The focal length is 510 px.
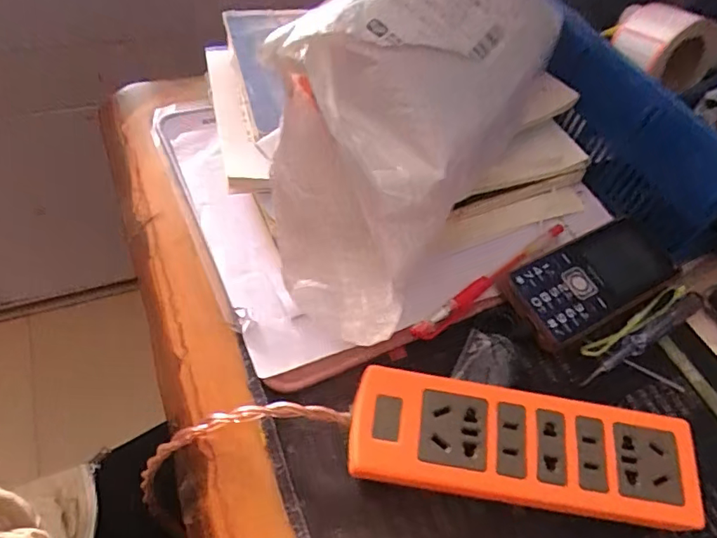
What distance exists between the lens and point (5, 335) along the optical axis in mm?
1098

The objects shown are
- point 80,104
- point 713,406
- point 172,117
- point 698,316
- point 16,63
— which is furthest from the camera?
point 80,104

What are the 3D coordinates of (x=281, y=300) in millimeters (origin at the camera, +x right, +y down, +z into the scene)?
(-48, 19, 316)

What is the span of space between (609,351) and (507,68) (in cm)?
19.9

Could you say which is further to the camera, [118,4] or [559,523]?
[118,4]

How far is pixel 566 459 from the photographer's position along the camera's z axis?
0.851ft

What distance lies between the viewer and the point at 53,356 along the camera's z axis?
3.697ft

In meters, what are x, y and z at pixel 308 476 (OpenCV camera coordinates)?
(-0.026, 0.109, 0.268)

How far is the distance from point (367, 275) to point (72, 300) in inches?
40.71

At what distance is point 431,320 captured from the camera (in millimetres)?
323

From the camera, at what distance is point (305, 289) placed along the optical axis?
29.8 cm

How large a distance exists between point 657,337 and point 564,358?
7.5 cm

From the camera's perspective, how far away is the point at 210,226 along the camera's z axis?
346mm

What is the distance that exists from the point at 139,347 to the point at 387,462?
105.3 centimetres

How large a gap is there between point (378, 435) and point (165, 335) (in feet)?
0.471

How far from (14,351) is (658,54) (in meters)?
1.260

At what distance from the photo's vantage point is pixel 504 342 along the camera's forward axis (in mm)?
317

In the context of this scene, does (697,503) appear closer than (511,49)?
Yes

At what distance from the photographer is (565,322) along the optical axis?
322 millimetres

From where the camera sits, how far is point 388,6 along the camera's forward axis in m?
0.315

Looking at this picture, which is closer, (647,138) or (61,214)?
(647,138)

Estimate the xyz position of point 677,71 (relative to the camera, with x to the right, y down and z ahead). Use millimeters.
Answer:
(237, -147, 379)

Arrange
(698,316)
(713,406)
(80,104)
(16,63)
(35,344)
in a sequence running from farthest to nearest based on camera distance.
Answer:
(35,344) → (80,104) → (16,63) → (698,316) → (713,406)
